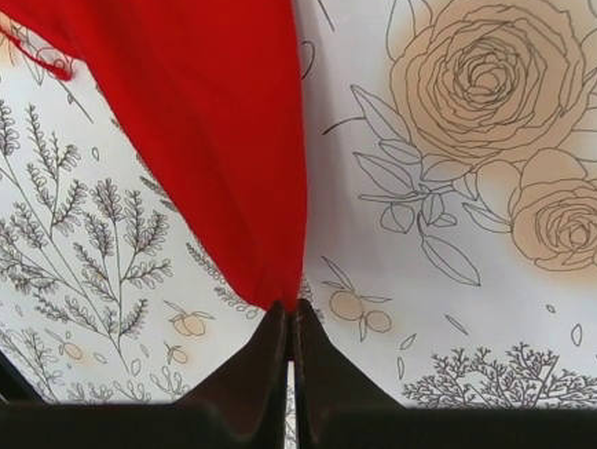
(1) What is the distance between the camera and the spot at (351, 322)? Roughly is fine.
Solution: I'd say 17 centimetres.
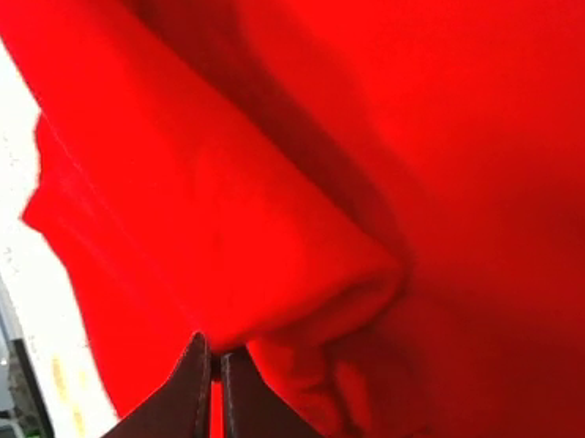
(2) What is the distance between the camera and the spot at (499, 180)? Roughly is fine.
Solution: I'd say 12 centimetres.
